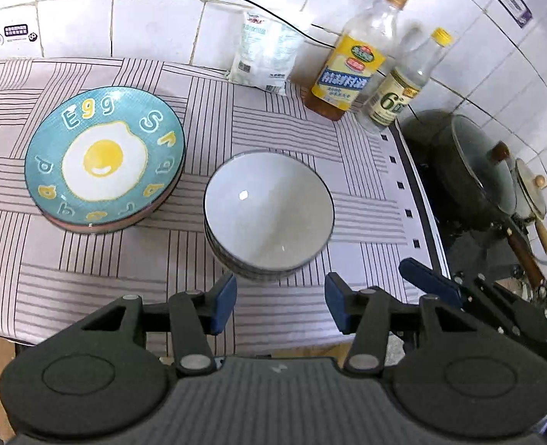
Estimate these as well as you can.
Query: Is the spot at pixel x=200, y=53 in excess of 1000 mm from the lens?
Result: No
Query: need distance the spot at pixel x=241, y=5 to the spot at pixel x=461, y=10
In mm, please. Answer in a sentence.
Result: It's about 396 mm.
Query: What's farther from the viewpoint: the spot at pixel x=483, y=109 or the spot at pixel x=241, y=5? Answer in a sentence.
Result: The spot at pixel x=483, y=109 is farther.
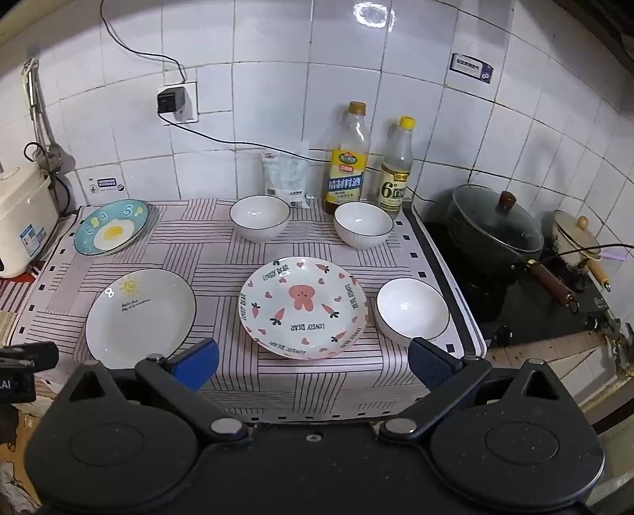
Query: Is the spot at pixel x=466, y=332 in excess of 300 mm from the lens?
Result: Yes
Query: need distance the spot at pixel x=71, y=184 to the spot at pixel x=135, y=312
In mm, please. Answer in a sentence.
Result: It's about 508 mm.
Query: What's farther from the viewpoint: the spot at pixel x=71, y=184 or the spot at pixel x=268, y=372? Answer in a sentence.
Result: The spot at pixel x=71, y=184 is farther.
